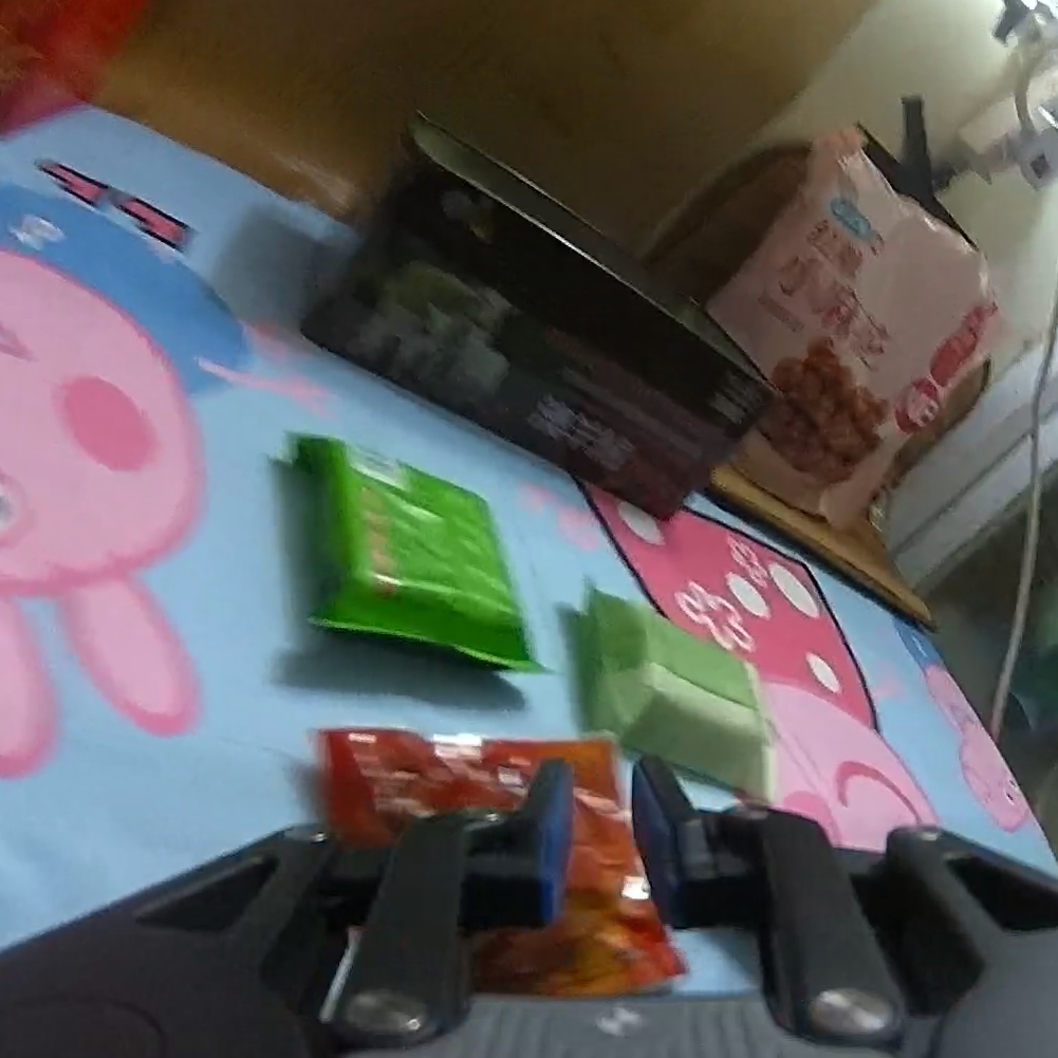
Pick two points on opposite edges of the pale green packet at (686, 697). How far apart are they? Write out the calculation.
Real size ≈ 7.3 cm
Endpoints: (572, 654), (773, 730)
Size in pixels = √((773 − 572)² + (730 − 654)²) = 215 px
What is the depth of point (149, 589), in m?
0.156
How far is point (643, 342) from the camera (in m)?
0.319
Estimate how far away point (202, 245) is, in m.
0.266
